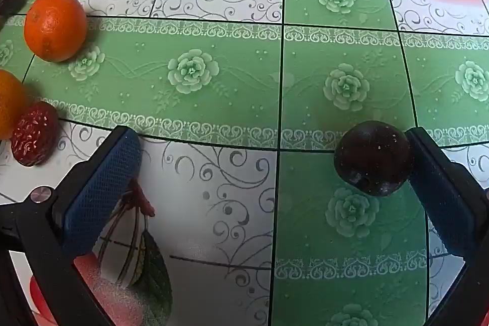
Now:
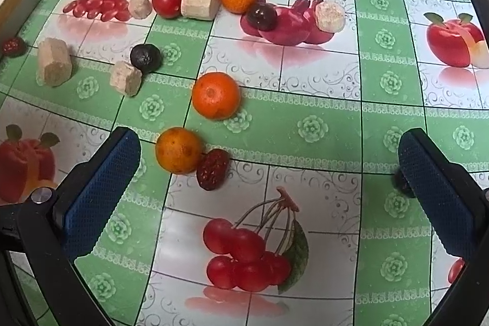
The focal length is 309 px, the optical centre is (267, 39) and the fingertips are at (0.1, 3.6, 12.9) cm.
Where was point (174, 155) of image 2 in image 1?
out of view
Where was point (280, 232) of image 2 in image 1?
[122, 249]
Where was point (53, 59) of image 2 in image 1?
out of view
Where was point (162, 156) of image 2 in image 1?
out of view
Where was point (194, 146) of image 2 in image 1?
[5, 94]
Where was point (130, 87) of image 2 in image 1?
out of view
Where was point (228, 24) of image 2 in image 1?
out of view
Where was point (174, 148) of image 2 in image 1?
out of view
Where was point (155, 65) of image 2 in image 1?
[15, 4]
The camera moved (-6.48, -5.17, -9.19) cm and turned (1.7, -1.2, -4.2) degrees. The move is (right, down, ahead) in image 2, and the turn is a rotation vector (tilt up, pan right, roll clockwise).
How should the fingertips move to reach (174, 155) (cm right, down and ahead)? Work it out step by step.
In image 1: out of view, so can't triangulate
Depth ≈ 18.1 cm
Right of the camera ≈ -5.9 cm
Down from the camera ≈ 7.4 cm
Offset = (right, down, depth) - fingertips = (-5.9, 7.4, 18.1) - (0.1, 3.6, 12.9) = (-6.0, 3.8, 5.2) cm
Would the fingertips close on that exact spot? no
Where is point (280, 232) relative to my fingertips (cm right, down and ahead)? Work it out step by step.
In image 1: (122, 249)
Lens distortion: too large to triangulate
Depth ≈ 17.5 cm
Right of the camera ≈ 0.8 cm
Down from the camera ≈ 12.7 cm
Offset = (right, down, depth) - fingertips = (0.8, 12.7, 17.5) - (0.1, 3.6, 12.9) = (0.7, 9.1, 4.6) cm
Would the fingertips close on that exact spot? no
